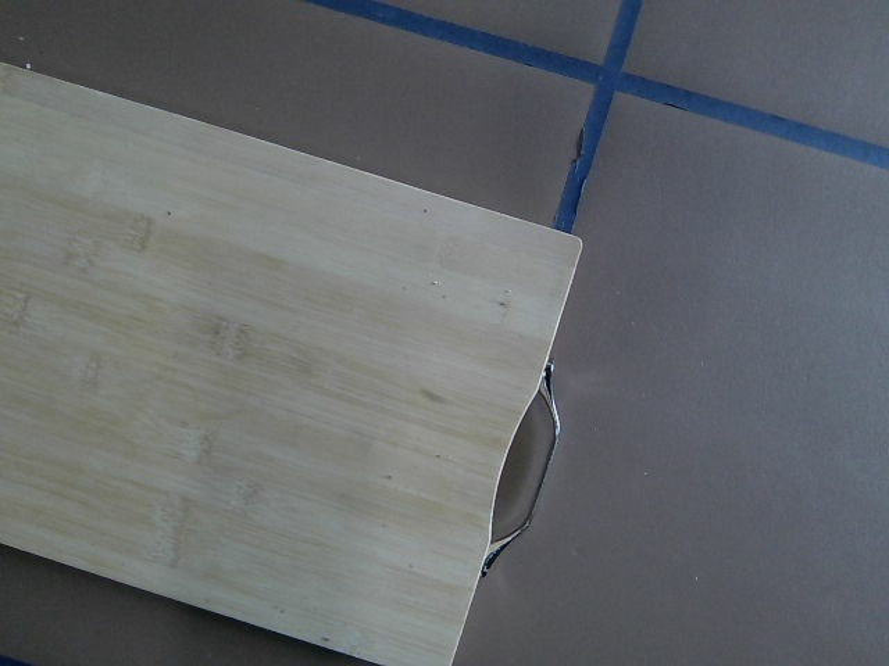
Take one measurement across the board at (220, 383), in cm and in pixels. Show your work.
True span ~ 24.3 cm
Edge pixels: (157, 593), (292, 150)
Span in pixels = sqrt((292 - 157)**2 + (593 - 150)**2) = 463 px
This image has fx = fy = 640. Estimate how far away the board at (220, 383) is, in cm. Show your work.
Distance = focal length * true span / span in pixels = 640 * 24.3 / 463 = 33.6 cm
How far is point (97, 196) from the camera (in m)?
0.334
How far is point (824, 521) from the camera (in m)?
0.338
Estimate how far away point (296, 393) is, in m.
0.333
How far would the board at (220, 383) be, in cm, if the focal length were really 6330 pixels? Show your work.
Distance = focal length * true span / span in pixels = 6330 * 24.3 / 463 = 332.2 cm
